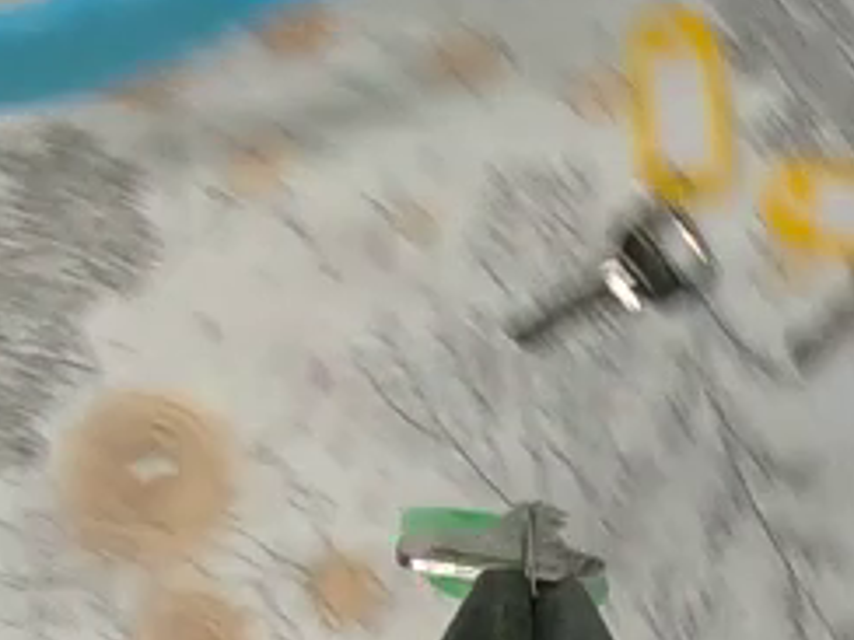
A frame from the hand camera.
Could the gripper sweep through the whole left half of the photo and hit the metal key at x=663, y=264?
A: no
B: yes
A
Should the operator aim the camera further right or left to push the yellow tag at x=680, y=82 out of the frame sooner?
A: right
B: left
B
